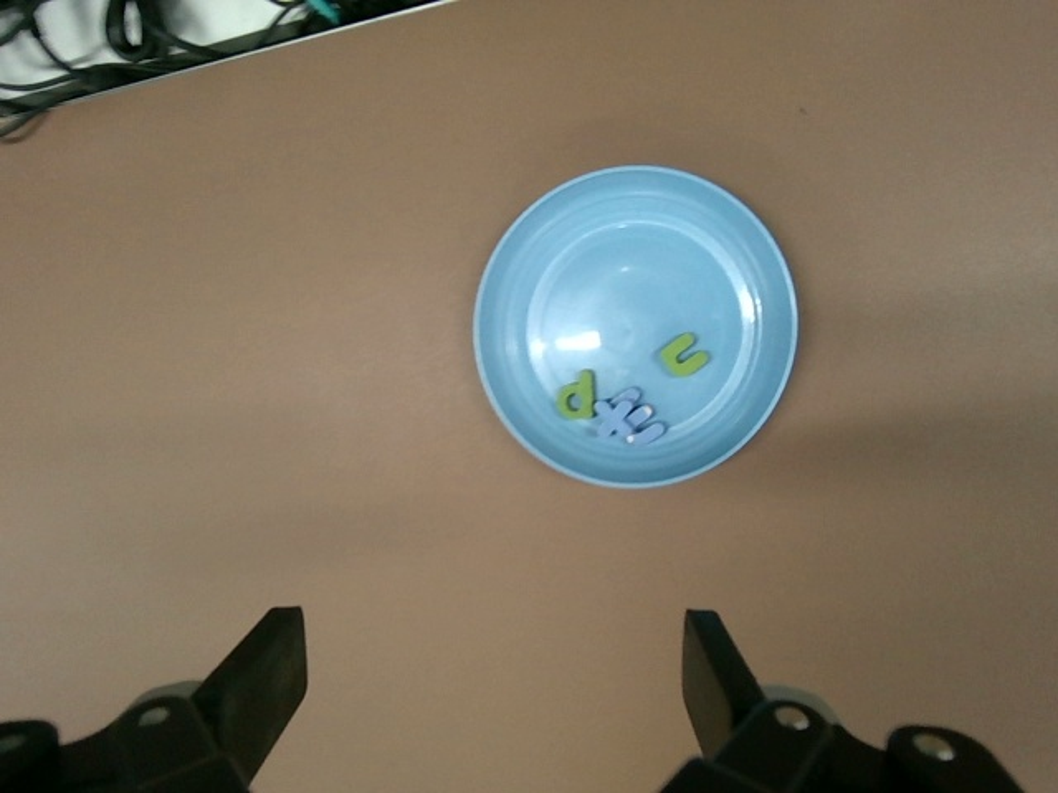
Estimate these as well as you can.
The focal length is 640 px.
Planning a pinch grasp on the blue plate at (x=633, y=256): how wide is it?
~19.8 centimetres.
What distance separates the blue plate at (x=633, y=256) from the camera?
~41.5 centimetres.
